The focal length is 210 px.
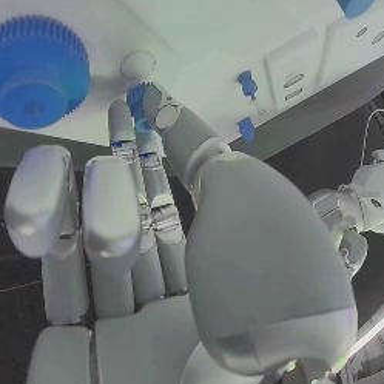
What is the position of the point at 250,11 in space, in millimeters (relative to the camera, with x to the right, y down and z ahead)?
(33, -83, 98)

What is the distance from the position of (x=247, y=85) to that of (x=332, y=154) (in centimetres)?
70.8

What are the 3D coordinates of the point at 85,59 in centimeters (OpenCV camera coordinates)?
(-5.6, -5.4, 9.1)

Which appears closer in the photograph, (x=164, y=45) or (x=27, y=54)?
(x=27, y=54)

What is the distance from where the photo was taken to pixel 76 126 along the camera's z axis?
0.480ft

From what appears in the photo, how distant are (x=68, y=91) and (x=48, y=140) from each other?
0.074m

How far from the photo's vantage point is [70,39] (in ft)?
0.254

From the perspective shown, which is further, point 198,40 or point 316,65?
point 316,65

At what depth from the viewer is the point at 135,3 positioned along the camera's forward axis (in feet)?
0.242

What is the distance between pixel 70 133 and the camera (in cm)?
15.2

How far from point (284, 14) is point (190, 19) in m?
0.075

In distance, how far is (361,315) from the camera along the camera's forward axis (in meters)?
0.931

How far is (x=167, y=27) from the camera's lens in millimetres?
92

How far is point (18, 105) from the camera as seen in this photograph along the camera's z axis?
7.7 centimetres

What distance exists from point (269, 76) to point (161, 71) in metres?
0.111

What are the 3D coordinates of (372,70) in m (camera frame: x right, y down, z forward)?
(0.322, -0.168, 0.257)

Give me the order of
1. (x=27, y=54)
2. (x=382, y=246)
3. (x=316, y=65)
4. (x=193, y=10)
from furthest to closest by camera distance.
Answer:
(x=382, y=246) > (x=316, y=65) > (x=193, y=10) > (x=27, y=54)

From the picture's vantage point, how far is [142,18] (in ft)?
0.271

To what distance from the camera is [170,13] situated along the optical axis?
0.085 meters

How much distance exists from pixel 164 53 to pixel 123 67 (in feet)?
0.086

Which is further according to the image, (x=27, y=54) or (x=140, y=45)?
(x=140, y=45)

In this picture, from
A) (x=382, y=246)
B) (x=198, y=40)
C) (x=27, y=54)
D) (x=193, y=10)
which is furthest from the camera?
(x=382, y=246)

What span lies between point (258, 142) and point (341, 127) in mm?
497
